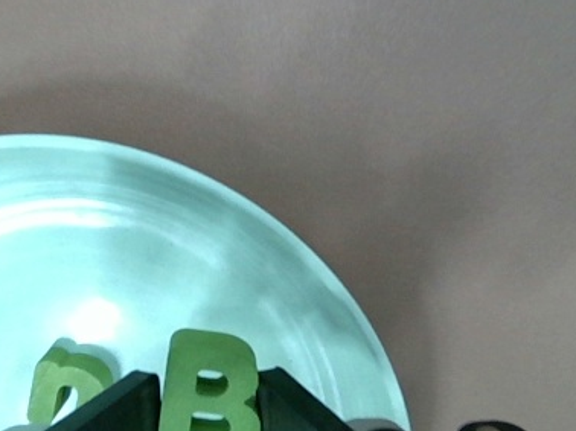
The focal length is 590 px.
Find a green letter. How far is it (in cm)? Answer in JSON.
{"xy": [209, 419], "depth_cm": 14.2}
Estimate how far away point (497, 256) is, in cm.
16.5
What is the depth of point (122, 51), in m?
0.163
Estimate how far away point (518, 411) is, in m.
0.173
